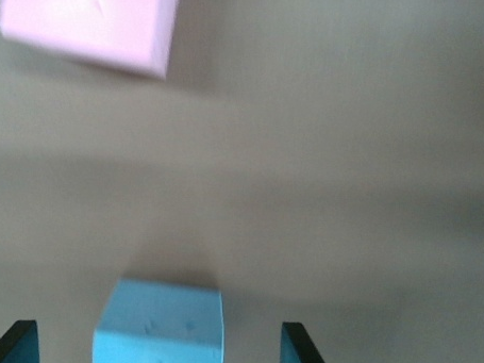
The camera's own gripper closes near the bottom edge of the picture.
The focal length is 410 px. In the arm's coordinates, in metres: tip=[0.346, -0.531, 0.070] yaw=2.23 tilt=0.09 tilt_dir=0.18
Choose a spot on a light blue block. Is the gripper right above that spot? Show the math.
Light blue block: at (159, 334)
Spot straight below the gripper: (172, 274)
Offset right in the picture ~ -0.003 m
Offset up in the picture ~ -0.010 m
Picture right, in the arm's axes = (cos(yaw), sin(yaw)) = (cos(2.23), sin(2.23)) = (-0.612, 0.790)
Picture up, in the arm's axes = (-sin(yaw), cos(yaw)) = (-0.790, -0.612)
Move = offset right * picture right + offset up * picture up = -0.003 * (-0.612, 0.790) + (-0.010) * (-0.790, -0.612) = (0.010, 0.004) m
Goal = tip + move = (0.346, -0.531) + (0.010, 0.004) = (0.356, -0.527) m
Distance to move = sqrt(0.010**2 + 0.004**2) = 0.011 m
Lined up (within 0.02 m)? 0.011 < 0.02, so yes
